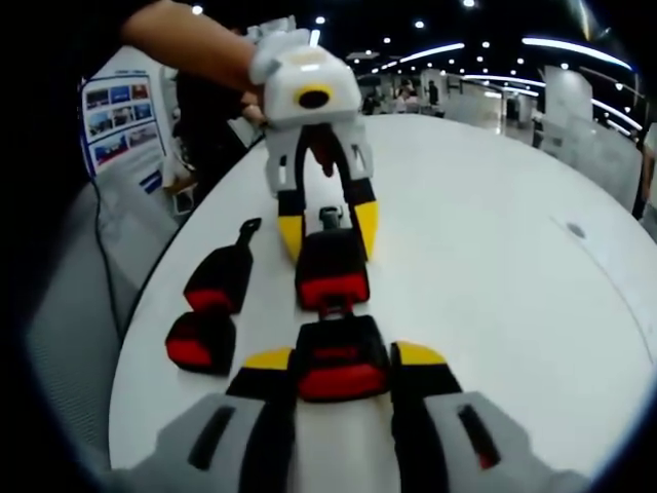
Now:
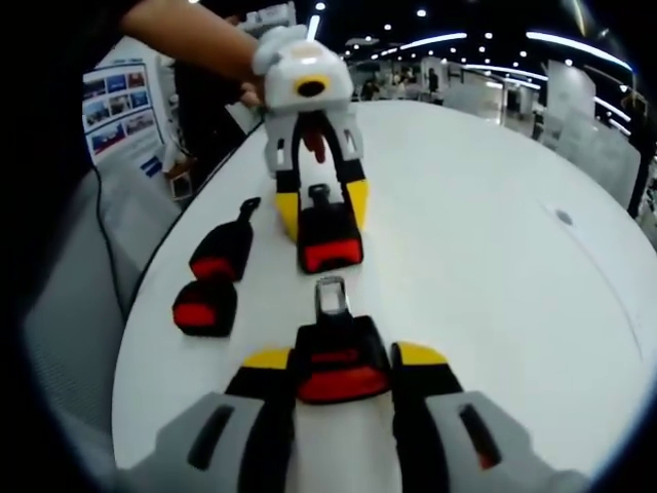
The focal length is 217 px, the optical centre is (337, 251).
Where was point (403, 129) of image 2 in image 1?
[408, 144]
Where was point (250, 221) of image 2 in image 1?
[250, 245]
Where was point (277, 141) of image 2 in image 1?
[279, 157]
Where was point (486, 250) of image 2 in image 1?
[503, 274]
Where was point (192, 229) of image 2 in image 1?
[190, 250]
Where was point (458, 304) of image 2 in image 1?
[477, 337]
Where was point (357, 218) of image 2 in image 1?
[366, 246]
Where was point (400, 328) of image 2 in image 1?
hidden
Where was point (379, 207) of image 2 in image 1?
[388, 230]
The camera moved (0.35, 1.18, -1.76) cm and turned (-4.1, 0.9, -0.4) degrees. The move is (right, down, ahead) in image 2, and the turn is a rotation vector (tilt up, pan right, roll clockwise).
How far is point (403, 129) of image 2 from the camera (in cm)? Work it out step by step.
Match in image 1: (408, 144)
Lens distortion: too large to triangulate
Estimated depth ≈ 53.2 cm
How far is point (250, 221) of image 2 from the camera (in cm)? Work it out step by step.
Match in image 1: (250, 245)
Lens distortion: small
Corrected for the turn = (250, 245) rotated by (4.1, -0.9, 0.4) degrees = (246, 229)
Shift in y = 229 - 221 = 8 px, too small to triangulate
Estimated depth ≈ 25.6 cm
